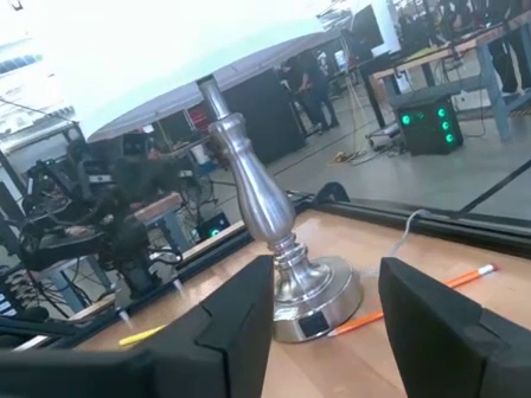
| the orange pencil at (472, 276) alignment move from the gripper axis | 17.2 cm to the right and 14.3 cm down |
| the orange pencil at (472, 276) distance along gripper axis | 24.9 cm |
